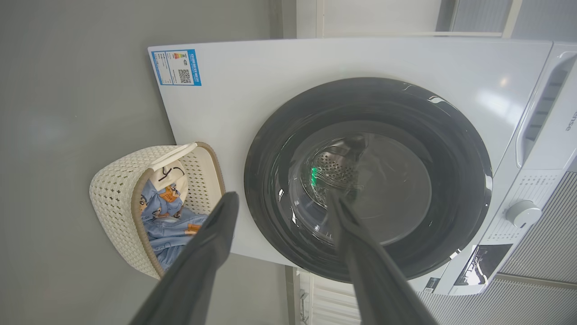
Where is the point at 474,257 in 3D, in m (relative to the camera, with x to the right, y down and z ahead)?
(0.423, 0.227, 0.486)

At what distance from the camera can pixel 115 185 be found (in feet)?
1.15

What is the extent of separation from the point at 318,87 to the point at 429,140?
0.680ft

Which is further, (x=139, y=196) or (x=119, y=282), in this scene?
(x=119, y=282)

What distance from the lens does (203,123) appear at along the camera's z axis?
1.573 ft

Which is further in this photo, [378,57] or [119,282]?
[119,282]

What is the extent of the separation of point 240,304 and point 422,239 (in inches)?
36.14

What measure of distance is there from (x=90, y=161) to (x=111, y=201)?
0.287 ft

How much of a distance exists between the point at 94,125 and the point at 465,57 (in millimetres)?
599

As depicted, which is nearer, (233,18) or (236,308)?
(233,18)

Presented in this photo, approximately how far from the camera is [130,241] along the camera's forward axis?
1.200 ft

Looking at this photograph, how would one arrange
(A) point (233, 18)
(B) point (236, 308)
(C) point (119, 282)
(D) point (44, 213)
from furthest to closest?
(B) point (236, 308) → (A) point (233, 18) → (C) point (119, 282) → (D) point (44, 213)

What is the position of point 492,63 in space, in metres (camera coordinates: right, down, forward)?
(0.293, -0.132, 0.305)

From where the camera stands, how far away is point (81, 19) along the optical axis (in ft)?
1.09

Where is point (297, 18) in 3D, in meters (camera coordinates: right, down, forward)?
(0.046, -0.566, 0.911)

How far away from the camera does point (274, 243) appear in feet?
1.77

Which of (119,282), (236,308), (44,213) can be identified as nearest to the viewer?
(44,213)

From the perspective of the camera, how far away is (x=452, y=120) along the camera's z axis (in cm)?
32.4

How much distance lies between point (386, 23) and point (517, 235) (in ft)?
2.60

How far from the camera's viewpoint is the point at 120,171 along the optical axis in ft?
1.20

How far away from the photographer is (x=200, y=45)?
0.40 meters

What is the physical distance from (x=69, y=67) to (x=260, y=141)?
31.8 centimetres

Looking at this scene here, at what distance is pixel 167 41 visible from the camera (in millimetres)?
500
